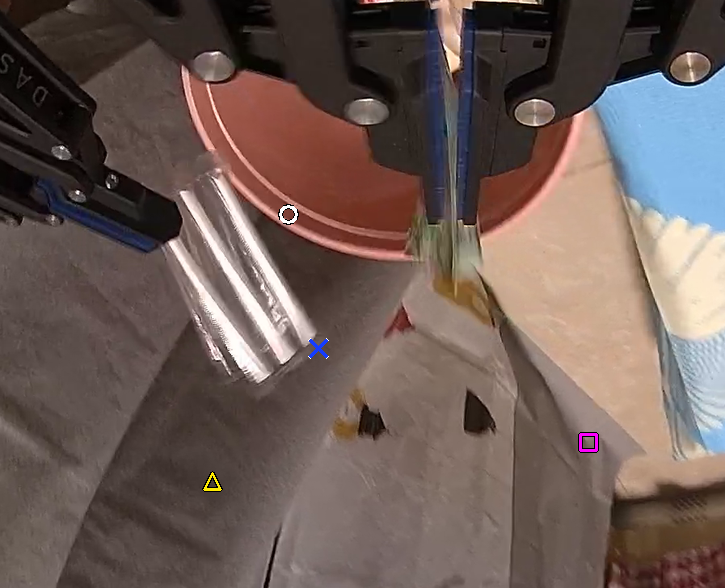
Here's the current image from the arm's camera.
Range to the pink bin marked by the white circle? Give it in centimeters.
36.1 centimeters.

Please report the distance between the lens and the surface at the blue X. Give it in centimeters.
36.5 centimeters.

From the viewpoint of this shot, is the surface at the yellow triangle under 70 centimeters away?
Yes.

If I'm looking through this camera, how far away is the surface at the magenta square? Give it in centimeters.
88.4 centimeters.

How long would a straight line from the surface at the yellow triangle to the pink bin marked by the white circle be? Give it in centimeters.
19.3 centimeters.

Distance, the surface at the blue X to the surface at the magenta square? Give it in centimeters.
75.0 centimeters.

